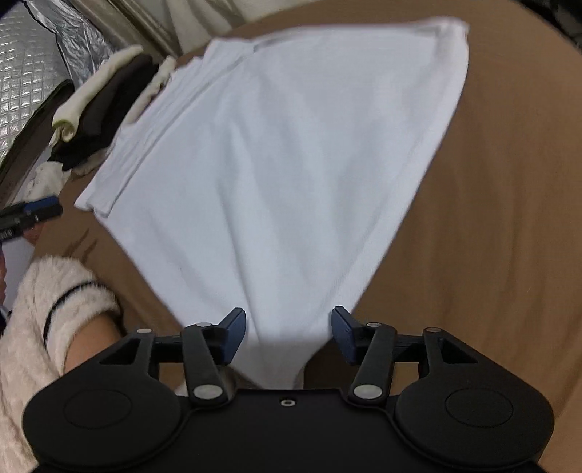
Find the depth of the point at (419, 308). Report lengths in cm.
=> about 14.3 centimeters
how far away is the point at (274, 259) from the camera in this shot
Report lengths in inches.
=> about 8.0 inches
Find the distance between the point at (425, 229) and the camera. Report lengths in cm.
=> about 15.9 centimeters
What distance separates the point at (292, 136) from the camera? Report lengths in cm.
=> about 24.5 centimeters
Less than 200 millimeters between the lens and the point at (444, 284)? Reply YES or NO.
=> YES
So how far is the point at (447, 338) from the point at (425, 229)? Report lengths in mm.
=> about 100 millimeters
